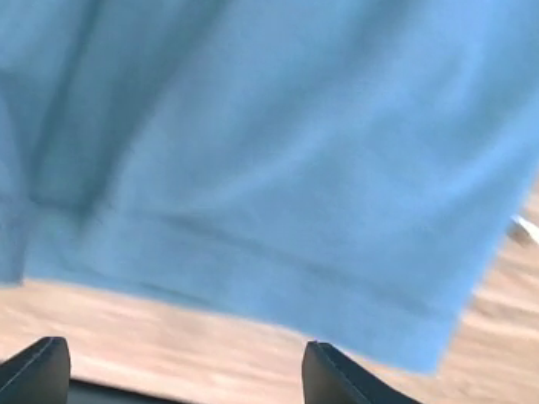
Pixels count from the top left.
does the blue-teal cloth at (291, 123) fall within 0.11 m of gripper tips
Yes.

